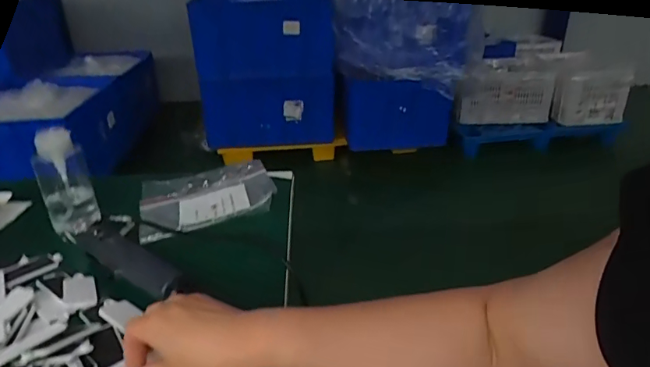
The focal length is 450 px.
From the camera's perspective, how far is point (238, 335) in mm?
363

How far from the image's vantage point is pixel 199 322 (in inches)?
14.34

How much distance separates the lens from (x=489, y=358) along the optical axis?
360 mm

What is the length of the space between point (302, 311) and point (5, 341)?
28.7 centimetres

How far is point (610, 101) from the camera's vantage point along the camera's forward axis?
7.779 ft

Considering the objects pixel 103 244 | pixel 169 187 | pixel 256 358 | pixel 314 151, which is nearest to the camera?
pixel 256 358

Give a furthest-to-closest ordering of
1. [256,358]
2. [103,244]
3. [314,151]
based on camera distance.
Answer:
[314,151] → [103,244] → [256,358]

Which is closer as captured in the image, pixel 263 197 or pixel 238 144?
pixel 263 197

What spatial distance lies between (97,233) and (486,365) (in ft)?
1.484

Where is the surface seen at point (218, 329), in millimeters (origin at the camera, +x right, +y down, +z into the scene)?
(-86, 117, 363)

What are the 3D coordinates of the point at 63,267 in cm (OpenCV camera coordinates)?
(-32.3, 10.4, 55.7)

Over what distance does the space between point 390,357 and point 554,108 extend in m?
2.376

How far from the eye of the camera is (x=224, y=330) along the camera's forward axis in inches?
14.29

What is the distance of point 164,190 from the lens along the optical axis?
0.724 m

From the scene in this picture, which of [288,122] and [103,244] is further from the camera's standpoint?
[288,122]

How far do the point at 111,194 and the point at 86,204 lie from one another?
0.077 metres

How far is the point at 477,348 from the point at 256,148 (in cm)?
205.9

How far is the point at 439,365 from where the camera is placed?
36.7 cm

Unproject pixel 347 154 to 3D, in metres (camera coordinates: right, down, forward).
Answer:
(0.111, -0.141, 2.168)

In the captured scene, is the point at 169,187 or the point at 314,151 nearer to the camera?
the point at 169,187

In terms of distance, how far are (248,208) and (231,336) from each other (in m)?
0.280

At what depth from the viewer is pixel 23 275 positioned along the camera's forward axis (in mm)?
528

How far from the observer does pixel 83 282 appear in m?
0.516
